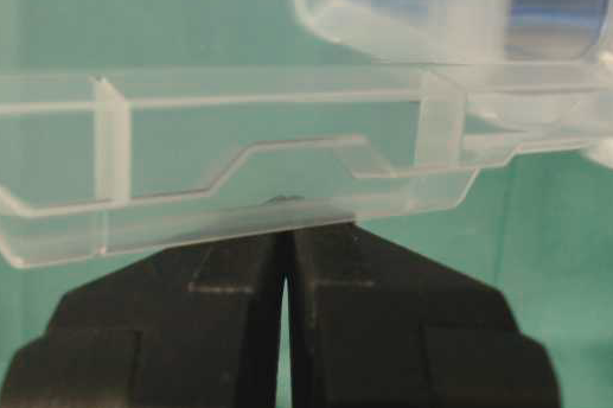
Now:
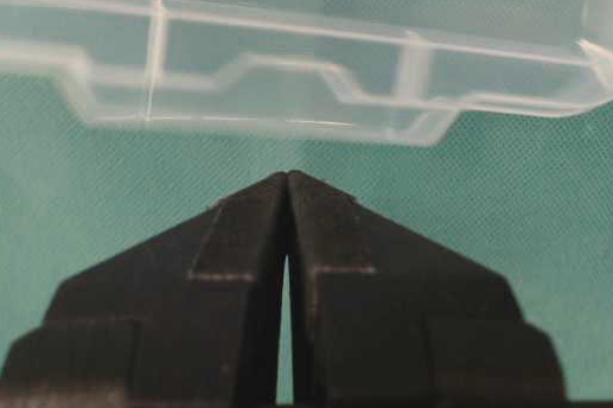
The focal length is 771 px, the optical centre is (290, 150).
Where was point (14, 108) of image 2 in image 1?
out of view
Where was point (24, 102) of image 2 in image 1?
out of view
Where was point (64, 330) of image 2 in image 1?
on the gripper
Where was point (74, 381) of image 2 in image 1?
on the gripper
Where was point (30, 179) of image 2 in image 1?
out of view
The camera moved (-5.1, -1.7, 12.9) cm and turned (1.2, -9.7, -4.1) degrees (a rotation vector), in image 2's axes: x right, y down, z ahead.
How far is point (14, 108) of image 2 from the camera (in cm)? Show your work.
Same point in image 1: out of view, so can't triangulate
Depth: about 20.4 cm
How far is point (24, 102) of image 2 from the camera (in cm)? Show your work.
Same point in image 1: out of view, so can't triangulate
Depth: about 20.4 cm
